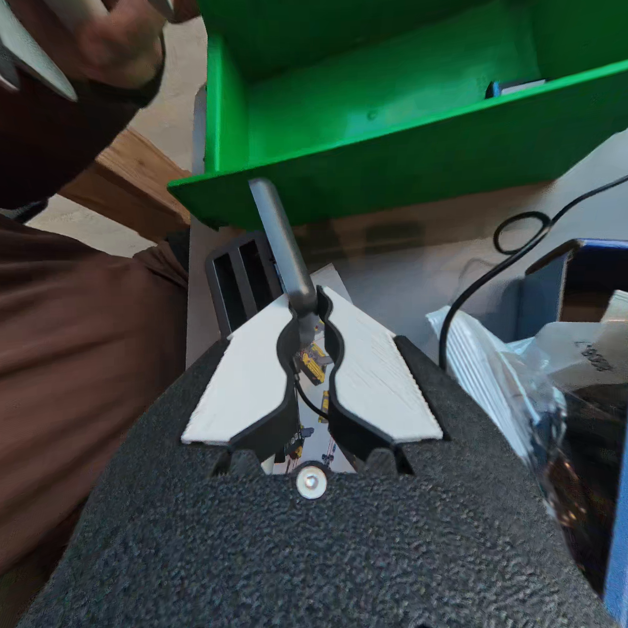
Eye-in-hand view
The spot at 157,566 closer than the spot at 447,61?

Yep.

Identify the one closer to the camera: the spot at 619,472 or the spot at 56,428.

spot at 619,472

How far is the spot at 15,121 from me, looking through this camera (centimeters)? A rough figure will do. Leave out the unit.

22

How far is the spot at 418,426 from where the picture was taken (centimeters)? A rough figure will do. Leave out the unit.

7

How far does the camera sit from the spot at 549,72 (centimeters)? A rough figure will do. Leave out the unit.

20

